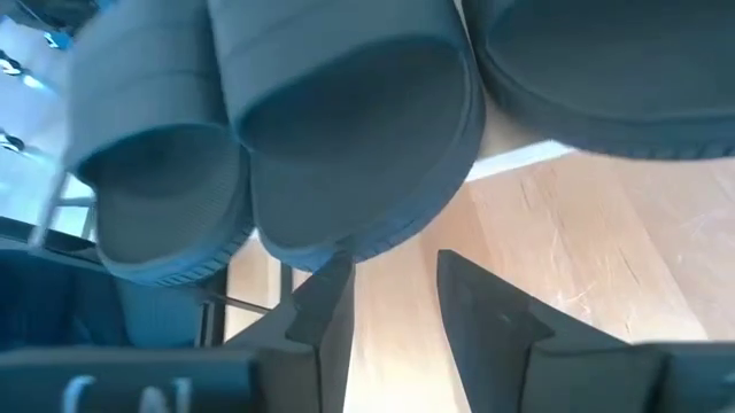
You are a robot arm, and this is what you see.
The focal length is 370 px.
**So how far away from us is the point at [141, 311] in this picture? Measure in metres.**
0.659 metres

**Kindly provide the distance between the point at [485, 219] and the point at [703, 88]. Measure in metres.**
0.182 metres

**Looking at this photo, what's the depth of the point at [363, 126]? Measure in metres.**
0.128 metres

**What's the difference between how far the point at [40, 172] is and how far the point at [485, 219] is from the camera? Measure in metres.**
2.107 metres

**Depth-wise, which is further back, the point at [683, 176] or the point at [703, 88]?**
the point at [683, 176]

